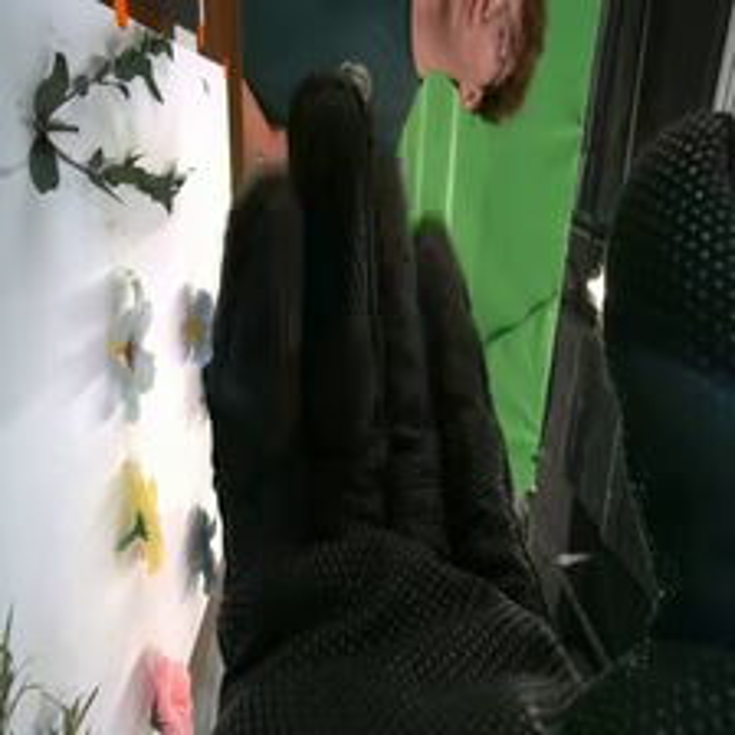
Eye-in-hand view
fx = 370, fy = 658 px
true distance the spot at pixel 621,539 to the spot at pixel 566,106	179.1 centimetres
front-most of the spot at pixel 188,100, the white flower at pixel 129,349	the white flower at pixel 129,349
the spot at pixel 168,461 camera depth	28.8 centimetres
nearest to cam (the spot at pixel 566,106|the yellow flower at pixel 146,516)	the yellow flower at pixel 146,516
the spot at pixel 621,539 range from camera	237.9 centimetres
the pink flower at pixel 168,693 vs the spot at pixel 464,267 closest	the pink flower at pixel 168,693
